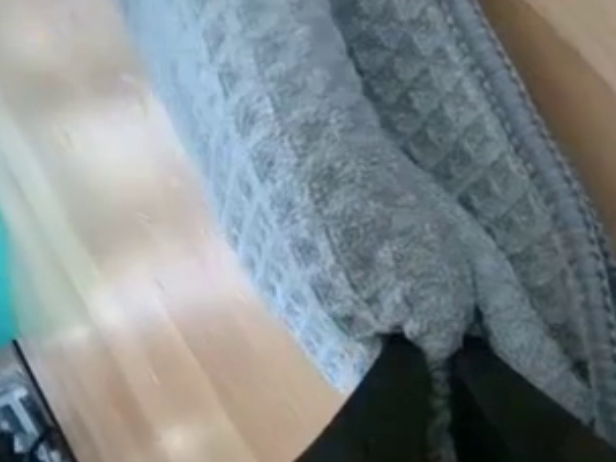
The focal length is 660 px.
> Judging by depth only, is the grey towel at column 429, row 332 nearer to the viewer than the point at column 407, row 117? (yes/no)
yes
